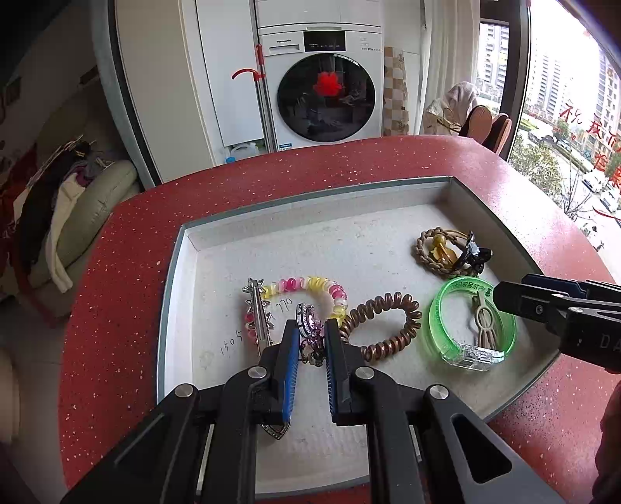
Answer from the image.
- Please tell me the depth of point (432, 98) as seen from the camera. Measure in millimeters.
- It's about 878 millimeters away.
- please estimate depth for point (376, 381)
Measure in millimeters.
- About 72 millimeters.
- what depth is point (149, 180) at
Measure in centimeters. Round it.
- Roughly 82 centimeters from the viewpoint.
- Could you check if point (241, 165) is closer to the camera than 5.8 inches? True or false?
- False.
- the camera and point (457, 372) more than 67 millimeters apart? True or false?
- True.
